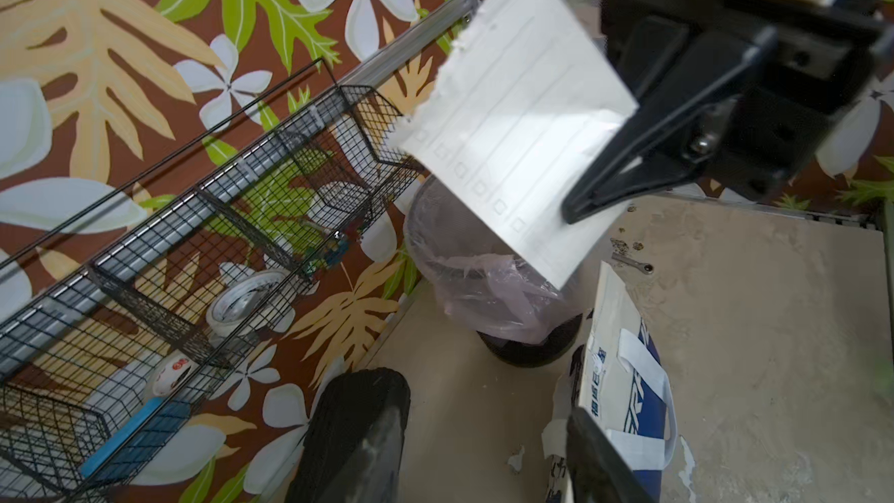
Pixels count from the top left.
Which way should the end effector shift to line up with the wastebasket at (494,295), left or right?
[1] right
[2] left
1
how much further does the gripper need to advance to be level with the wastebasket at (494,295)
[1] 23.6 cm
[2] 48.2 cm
1
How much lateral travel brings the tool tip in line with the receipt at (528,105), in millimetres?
Right by 16 mm
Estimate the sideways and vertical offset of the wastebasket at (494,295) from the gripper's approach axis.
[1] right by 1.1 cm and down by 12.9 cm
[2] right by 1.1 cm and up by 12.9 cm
1
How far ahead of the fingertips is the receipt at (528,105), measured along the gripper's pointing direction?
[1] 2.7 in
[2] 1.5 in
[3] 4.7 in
1
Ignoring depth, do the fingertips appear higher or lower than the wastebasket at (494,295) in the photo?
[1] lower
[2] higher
1
